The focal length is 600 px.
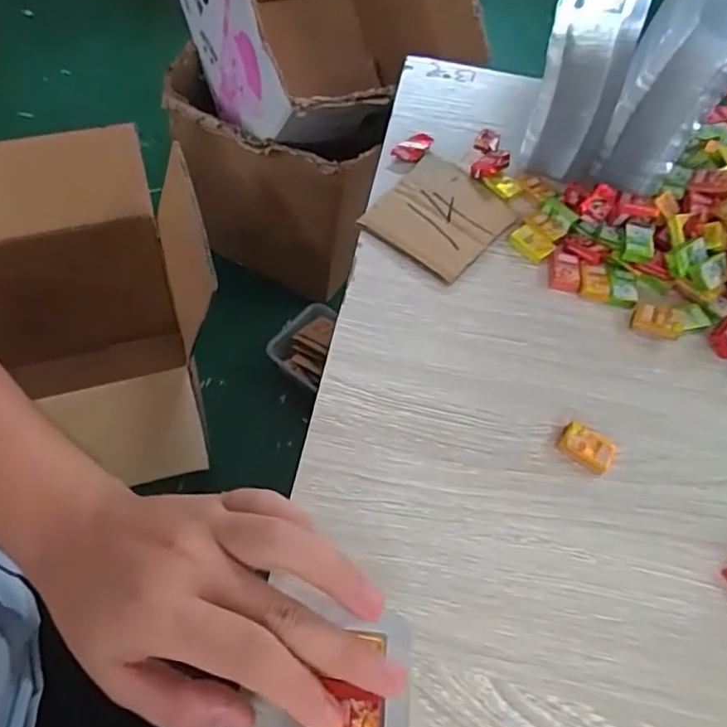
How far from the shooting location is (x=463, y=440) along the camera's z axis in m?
0.336

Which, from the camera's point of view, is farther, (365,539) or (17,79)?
(17,79)

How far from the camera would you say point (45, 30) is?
6.046 ft

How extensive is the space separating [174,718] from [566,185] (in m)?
0.409

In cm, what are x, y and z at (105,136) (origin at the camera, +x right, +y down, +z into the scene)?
(-36.6, -32.1, 79.1)

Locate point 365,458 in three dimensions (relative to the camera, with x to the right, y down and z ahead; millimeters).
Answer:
(-2, 48, 321)

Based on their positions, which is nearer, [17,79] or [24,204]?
[24,204]

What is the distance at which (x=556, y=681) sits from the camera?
280 millimetres

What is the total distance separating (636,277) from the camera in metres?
0.412

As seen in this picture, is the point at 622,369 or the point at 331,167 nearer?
the point at 622,369

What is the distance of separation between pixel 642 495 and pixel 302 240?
87.1cm

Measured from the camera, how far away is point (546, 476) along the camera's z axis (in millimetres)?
333

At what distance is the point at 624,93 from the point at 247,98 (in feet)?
2.443

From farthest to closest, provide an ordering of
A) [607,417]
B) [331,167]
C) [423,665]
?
[331,167] → [607,417] → [423,665]

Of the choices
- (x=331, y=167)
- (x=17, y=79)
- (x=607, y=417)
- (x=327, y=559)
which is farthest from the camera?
(x=17, y=79)

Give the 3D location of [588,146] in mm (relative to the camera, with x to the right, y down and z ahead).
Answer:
(153, -154, 432)

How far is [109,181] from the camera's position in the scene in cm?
80.5

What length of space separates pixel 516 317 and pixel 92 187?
26.53 inches

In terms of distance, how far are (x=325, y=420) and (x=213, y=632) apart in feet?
0.425

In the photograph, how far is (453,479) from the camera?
0.323 metres

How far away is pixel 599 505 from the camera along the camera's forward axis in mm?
328

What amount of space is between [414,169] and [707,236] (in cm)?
19.3

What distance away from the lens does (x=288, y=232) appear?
110.4 centimetres
